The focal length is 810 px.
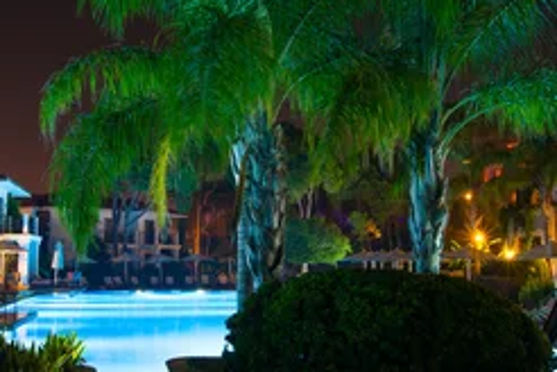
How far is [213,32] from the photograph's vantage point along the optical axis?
27.6ft

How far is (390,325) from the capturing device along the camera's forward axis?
18.2 feet

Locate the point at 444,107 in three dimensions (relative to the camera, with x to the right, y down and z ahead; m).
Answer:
(2.12, -1.00, 10.53)

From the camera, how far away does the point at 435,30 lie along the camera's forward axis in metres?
9.78

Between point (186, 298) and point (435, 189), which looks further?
point (186, 298)

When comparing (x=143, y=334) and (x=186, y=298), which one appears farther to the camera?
(x=186, y=298)

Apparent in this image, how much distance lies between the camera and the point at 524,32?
33.0 ft

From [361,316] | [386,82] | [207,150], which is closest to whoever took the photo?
[361,316]

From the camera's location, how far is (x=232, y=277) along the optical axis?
54438 millimetres

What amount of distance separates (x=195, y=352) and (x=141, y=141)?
8.77 m

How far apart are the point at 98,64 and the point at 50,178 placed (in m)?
1.74

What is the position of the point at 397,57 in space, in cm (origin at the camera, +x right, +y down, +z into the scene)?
(140, -152, 975)

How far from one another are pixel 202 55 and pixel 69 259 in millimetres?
56904

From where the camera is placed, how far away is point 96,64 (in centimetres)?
1085

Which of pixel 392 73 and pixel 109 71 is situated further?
pixel 109 71

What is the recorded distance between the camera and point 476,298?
5877 millimetres

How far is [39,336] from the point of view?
2287cm

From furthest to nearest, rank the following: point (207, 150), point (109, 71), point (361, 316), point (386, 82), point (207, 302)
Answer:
point (207, 302) → point (207, 150) → point (109, 71) → point (386, 82) → point (361, 316)

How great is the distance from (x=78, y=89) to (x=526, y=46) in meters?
5.89

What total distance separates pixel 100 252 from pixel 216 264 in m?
8.93

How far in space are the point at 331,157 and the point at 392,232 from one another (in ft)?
159

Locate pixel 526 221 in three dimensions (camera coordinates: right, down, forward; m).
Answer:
(12.38, 1.76, 41.51)

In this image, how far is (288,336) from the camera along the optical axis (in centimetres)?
588
